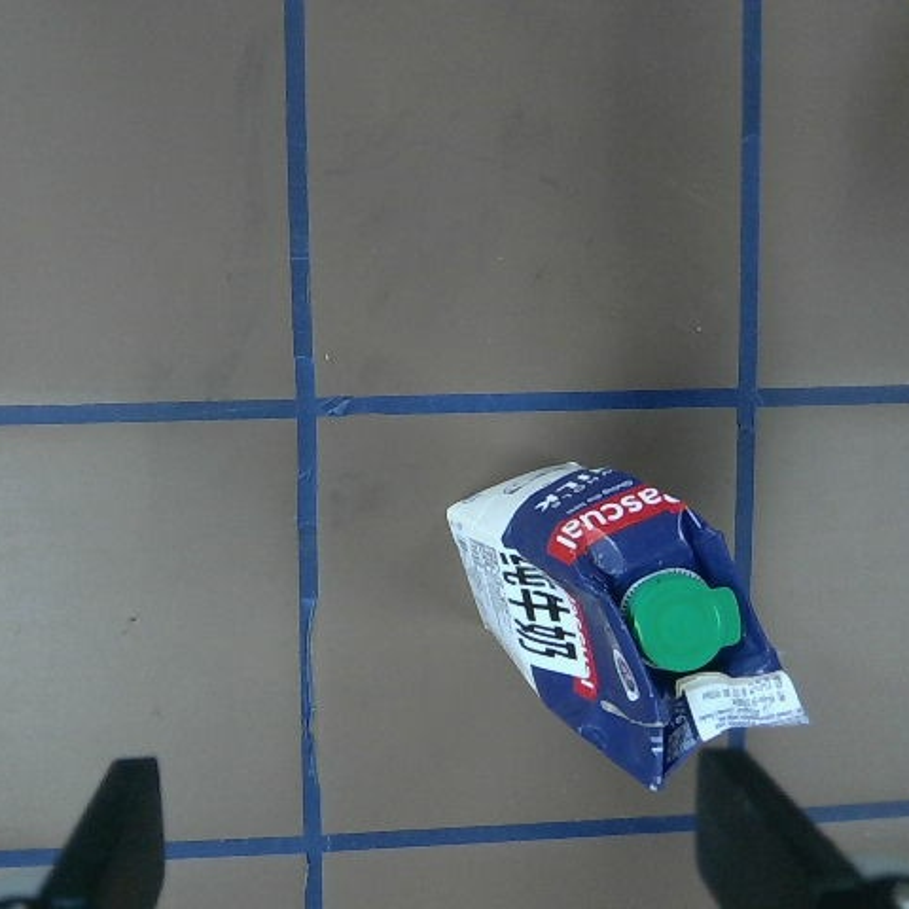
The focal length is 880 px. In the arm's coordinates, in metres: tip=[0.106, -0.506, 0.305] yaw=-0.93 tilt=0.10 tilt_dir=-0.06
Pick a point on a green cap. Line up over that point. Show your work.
Green cap: at (684, 620)
Going straight down, the gripper lands at: (345, 544)
Error right in the image ≈ 0.102 m
Error up in the image ≈ -0.002 m
Image right, in the arm's axes = (cos(yaw), sin(yaw)) = (cos(-0.93), sin(-0.93)) = (0.598, -0.802)
Image up, in the arm's axes = (-sin(yaw), cos(yaw)) = (0.802, 0.598)
Move = error right · image right + error up · image up = 0.102 · (0.598, -0.802) + (-0.002) · (0.802, 0.598) = (0.059, -0.083) m
Target = tip + move = (0.106, -0.506) + (0.059, -0.083) = (0.165, -0.589) m
Length of the move = √(0.059² + (-0.083)²) = 0.102 m
Already lined up (within 0.02 m)? 0.102 ≥ 0.02, so no
